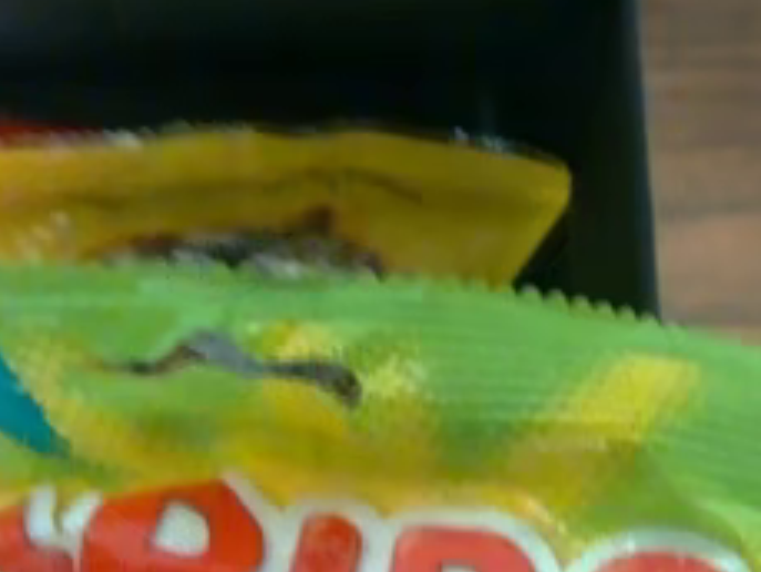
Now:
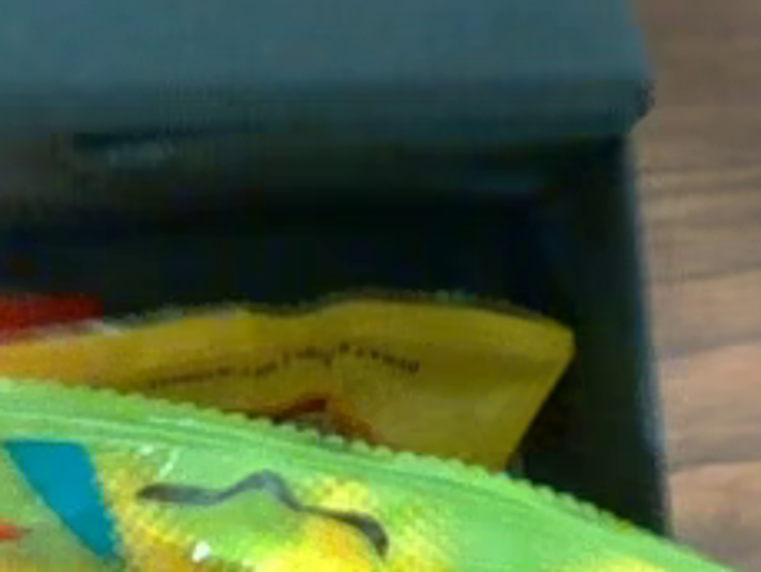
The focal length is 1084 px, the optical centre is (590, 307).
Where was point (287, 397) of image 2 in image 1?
[293, 209]
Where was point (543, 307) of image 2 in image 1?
[542, 145]
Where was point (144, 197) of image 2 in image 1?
[157, 20]
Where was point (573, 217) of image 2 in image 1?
[571, 62]
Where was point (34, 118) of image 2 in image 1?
out of view
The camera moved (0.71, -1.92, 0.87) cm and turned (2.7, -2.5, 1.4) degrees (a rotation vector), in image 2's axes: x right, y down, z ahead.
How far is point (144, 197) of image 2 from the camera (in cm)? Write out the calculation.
In image 1: (157, 20)
Lens distortion: small
Corrected for the turn = (157, 20) rotated by (-2.7, 2.5, -1.4) degrees = (209, 88)
Disparity in y = 88 - 197 = -109 px
Pixels from centre = 88 - 307 = -219 px
Depth = (focal length * move down - pixels from centre * move ahead) / disparity = (1084 * (-1.92) - (-219) * 0.87) / (-109) = (-2081.28 - (-190.53)) / (-109) = -1890.75 / (-109) = 17.3 cm
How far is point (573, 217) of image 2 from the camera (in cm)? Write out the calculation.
In image 1: (571, 62)
Lens distortion: small
Corrected for the turn = (571, 62) rotated by (-2.7, 2.5, -1.4) degrees = (613, 115)
Disparity in y = 115 - 217 = -102 px
Pixels from centre = 115 - 307 = -192 px
Depth = (focal length * move down - pixels from centre * move ahead) / disparity = (1084 * (-1.92) - (-192) * 0.87) / (-102) = (-2081.28 - (-167.04)) / (-102) = -1914.24 / (-102) = 18.8 cm
